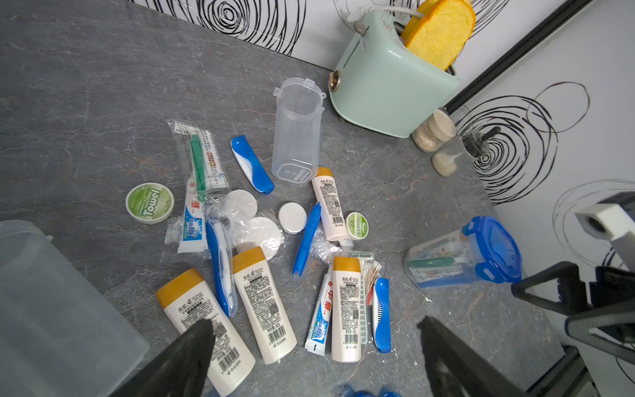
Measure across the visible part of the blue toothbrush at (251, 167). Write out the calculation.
Real size ≈ 9.8 cm
Opposite edges: (234, 138), (268, 194)
Size in pixels = √((268 - 234)² + (194 - 138)²) = 66 px
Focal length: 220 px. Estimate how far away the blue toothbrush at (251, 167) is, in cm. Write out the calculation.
Depth = focal length · real size / size in pixels = 220 · 9.8 / 66 = 32.7 cm
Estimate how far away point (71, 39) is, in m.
0.299
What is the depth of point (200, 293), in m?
0.232
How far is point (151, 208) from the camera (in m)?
0.255
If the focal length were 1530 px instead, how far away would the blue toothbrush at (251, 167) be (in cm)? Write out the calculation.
Depth = focal length · real size / size in pixels = 1530 · 9.8 / 66 = 227.2 cm
